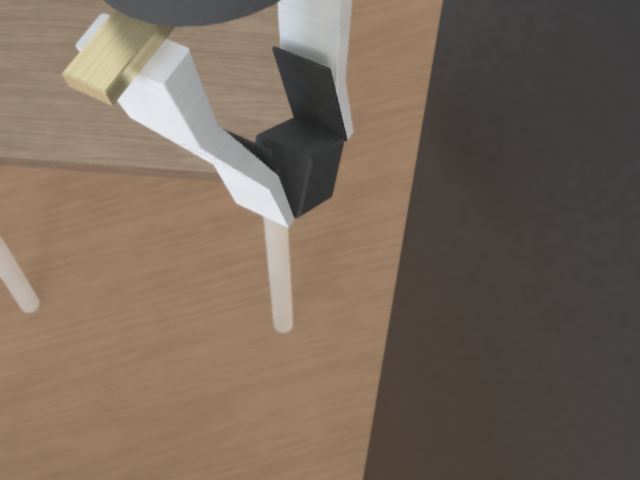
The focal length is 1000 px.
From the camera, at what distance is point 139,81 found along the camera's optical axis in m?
0.25

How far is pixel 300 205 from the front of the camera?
352 millimetres

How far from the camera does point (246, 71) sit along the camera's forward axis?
112.6cm

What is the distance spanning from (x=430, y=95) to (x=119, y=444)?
3.831 ft

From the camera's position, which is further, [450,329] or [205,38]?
[205,38]

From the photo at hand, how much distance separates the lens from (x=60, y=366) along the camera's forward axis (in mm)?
1449

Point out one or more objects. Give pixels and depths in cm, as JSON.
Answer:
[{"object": "block", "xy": [304, 161], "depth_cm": 34.4}]

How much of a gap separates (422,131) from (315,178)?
4.1cm

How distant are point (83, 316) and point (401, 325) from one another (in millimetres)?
1094

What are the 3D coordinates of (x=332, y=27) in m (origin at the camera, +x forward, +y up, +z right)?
(0.321, 0.068, 0.004)

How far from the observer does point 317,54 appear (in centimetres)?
33.3

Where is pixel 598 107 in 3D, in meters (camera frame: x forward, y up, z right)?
(0.205, 0.027, 0.057)

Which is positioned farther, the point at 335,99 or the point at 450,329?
the point at 450,329

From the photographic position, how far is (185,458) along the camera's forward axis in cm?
138.8

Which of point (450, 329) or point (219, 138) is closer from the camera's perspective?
point (219, 138)

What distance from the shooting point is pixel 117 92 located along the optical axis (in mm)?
242

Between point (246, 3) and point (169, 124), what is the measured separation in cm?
4.8

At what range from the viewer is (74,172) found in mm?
1601
